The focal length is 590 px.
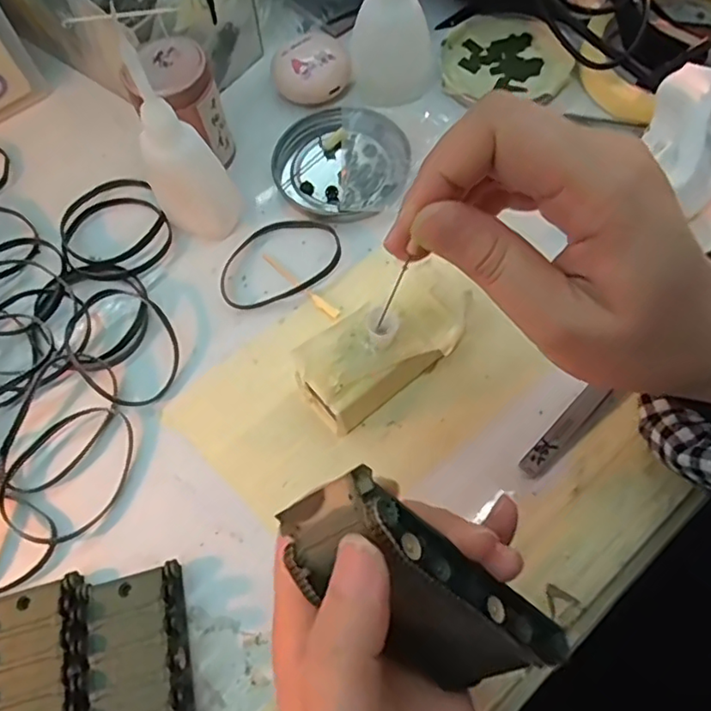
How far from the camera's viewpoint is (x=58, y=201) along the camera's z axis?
0.360m

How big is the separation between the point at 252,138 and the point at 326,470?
0.214 metres

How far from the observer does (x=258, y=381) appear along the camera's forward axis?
0.298 meters

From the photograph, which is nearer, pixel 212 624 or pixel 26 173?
pixel 212 624

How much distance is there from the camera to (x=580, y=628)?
246 millimetres

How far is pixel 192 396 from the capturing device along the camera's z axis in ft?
0.976

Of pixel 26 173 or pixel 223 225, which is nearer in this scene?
pixel 223 225

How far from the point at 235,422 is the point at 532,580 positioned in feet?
0.501

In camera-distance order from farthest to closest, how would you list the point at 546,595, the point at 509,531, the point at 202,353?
1. the point at 202,353
2. the point at 546,595
3. the point at 509,531

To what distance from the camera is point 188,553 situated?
0.268m

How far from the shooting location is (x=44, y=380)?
29.7cm

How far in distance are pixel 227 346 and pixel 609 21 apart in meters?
0.303

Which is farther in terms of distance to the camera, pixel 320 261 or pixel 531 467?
pixel 320 261

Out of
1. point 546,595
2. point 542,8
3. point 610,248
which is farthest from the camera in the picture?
point 542,8

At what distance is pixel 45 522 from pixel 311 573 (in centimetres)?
15.9

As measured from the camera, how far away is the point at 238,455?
0.926ft

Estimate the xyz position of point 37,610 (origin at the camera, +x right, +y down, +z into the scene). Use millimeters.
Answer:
(-135, 108, 252)

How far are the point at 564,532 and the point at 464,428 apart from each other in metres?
0.062

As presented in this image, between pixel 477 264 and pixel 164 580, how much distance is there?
18.6 cm

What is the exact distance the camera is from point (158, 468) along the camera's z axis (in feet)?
0.935

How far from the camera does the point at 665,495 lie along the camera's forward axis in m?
0.261

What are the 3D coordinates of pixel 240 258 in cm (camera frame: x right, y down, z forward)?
(-6.4, -5.4, 33.1)

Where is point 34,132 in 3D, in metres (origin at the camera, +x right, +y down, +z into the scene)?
(-0.206, -0.143, 0.380)
